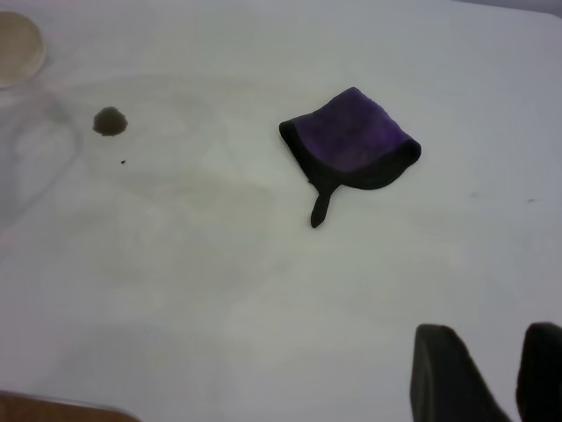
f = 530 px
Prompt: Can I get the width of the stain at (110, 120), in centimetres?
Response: I'd say 3.3 cm.

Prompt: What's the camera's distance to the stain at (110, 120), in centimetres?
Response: It's about 59.5 cm away.

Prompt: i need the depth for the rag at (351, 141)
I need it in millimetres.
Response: It's roughly 576 mm from the lens.

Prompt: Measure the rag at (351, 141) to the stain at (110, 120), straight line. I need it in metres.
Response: About 0.267 m, straight-line.

